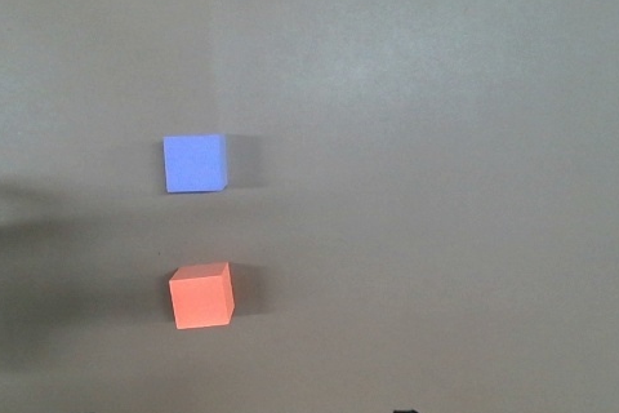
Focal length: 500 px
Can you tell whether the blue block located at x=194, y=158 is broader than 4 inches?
No.
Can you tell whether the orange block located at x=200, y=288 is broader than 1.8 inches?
Yes.
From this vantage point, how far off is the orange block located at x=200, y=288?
22.4 inches.
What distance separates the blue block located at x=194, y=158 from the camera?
21.2 inches.
